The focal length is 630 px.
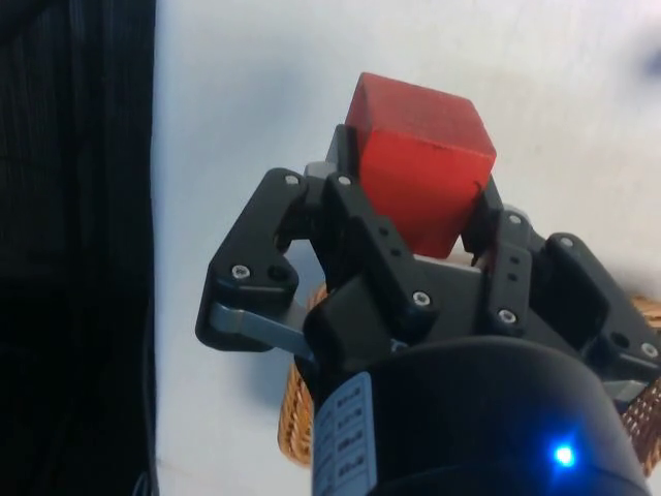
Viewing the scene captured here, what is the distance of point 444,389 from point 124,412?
1428 mm

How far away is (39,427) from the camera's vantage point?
1303 mm

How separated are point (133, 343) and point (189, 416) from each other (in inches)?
39.27

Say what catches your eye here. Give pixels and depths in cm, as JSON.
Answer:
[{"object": "cube", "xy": [418, 172], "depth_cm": 20.6}]

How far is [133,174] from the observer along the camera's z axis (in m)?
1.241

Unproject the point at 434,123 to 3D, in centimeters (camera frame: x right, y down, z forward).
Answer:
(3.5, -4.7, 21.6)

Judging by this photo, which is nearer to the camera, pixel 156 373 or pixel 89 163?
pixel 156 373

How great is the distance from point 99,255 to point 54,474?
1.470 ft

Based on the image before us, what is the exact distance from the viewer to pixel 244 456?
56.7 cm

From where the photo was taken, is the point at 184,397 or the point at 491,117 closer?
the point at 491,117

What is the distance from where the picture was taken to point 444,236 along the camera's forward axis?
0.221m

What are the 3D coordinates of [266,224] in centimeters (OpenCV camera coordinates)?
(-1.8, -0.9, 17.1)

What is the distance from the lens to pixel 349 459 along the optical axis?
0.109m

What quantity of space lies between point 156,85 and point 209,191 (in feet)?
0.236

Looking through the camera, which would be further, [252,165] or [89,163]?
[89,163]

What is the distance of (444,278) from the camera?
0.161 meters

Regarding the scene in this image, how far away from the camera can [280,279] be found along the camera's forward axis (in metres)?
0.155

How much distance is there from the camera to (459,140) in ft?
0.684
